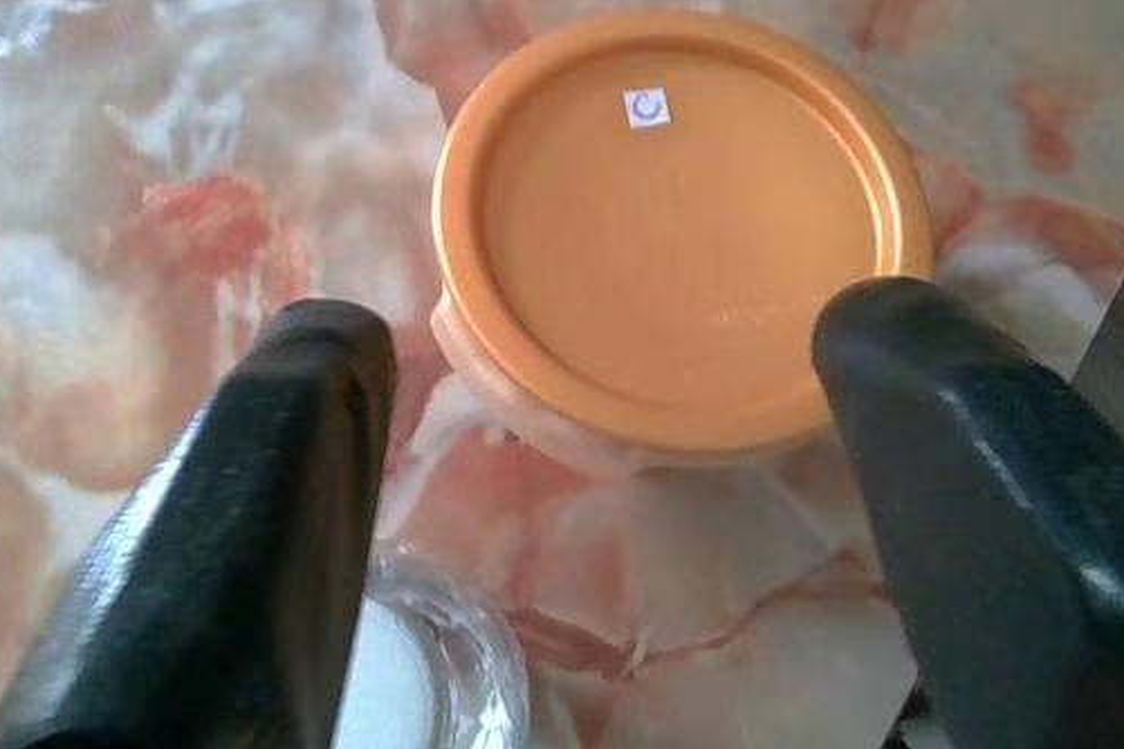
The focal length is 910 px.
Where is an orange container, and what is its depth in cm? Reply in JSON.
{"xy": [680, 225], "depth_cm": 22.6}
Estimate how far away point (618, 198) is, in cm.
22.7
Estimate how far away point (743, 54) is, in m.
0.238
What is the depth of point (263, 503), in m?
0.065
